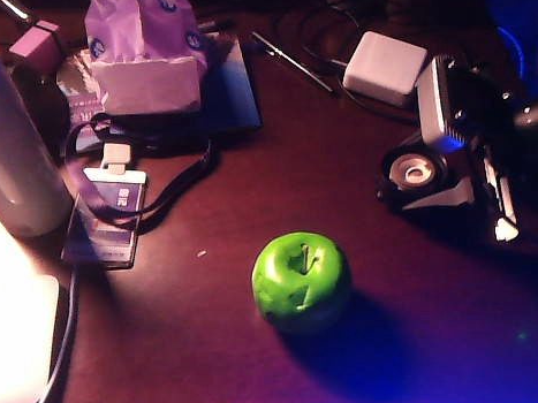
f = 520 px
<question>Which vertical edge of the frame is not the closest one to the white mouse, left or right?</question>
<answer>Right</answer>
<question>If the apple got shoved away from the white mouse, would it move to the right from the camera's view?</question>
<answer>Yes</answer>
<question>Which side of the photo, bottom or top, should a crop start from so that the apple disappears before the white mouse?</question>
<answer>Top</answer>
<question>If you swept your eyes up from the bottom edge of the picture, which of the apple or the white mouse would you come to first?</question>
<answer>The white mouse</answer>
